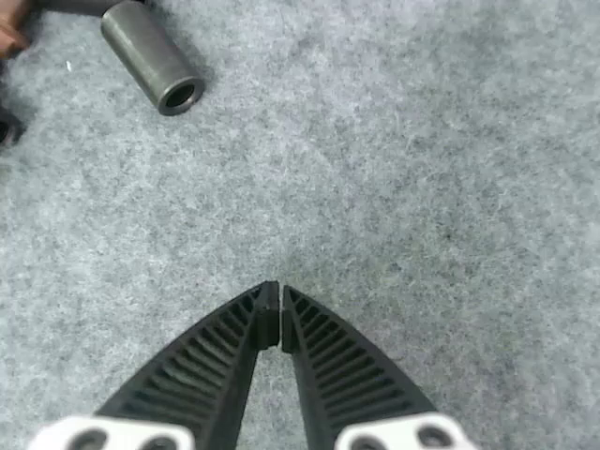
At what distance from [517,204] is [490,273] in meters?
0.025

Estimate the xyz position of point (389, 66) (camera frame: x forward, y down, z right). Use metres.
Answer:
(0.147, -0.055, 0.028)

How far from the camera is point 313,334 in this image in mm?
105

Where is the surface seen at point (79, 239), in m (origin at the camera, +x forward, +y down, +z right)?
(0.143, 0.005, -0.077)

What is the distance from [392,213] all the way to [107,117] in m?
0.104

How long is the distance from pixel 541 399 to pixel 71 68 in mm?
193

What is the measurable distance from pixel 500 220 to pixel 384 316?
0.050 meters

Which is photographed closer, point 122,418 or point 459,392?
point 122,418

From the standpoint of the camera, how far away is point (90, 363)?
0.453ft

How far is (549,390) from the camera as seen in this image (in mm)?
133

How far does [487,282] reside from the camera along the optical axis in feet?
0.452

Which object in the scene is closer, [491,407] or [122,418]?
[122,418]

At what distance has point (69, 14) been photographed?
0.153 metres

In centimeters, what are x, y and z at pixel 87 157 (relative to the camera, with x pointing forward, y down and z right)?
(14.6, -2.3, -7.6)

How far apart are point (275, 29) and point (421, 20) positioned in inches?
2.03

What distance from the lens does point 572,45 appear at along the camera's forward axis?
14.7 centimetres

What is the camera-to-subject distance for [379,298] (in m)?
0.138

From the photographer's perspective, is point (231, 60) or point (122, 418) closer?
point (122, 418)

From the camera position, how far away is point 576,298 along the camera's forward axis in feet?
0.447

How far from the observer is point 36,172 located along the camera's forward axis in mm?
146

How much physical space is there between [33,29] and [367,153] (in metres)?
0.129
